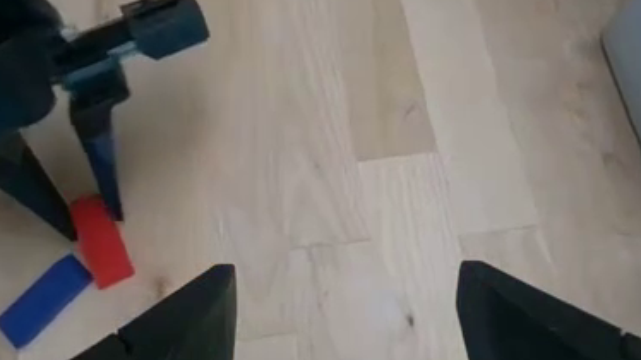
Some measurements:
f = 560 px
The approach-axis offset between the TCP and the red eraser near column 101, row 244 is 17.2 cm.
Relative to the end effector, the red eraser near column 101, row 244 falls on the left.
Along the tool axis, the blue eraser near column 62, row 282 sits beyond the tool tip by 15.7 cm.
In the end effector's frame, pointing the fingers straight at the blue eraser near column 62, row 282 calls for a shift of 13.0 cm left and 9.1 cm down.
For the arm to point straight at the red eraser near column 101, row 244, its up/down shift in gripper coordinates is 7.6 cm down.
